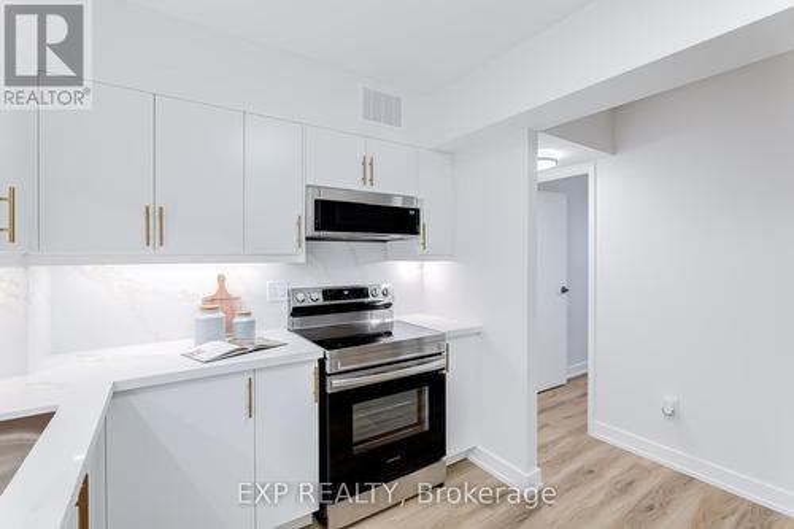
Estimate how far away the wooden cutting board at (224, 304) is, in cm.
216.0
